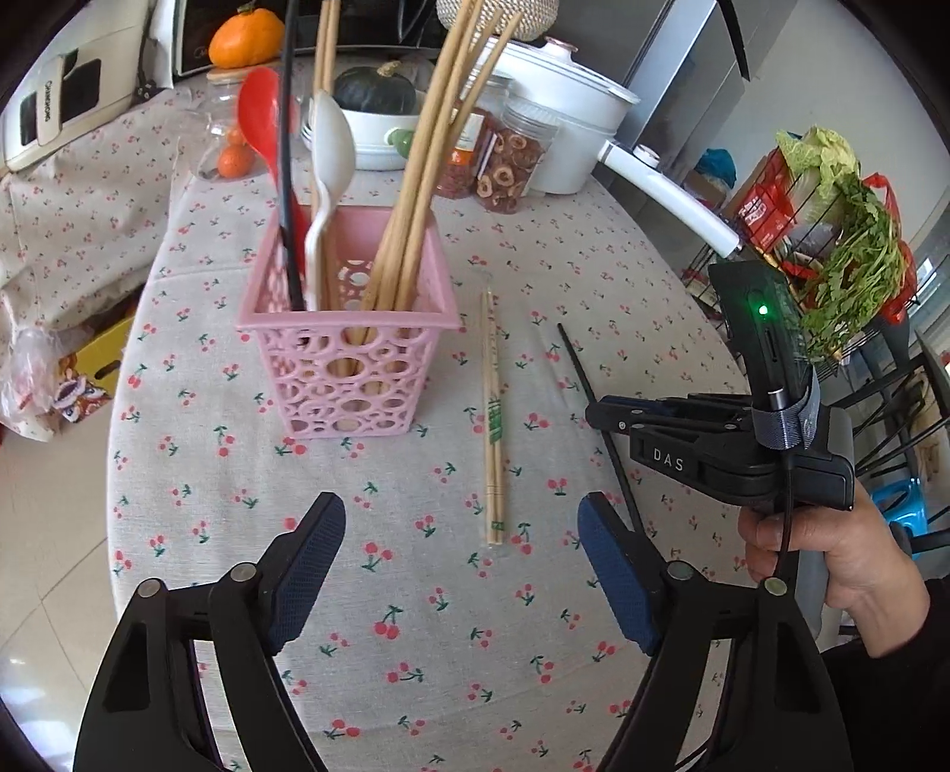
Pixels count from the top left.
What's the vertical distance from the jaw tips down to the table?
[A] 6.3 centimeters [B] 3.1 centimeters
[A] 6.3 centimeters
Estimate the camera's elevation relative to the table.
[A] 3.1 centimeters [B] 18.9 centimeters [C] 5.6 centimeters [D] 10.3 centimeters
[B] 18.9 centimeters
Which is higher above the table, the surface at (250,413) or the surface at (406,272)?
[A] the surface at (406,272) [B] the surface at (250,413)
[A] the surface at (406,272)
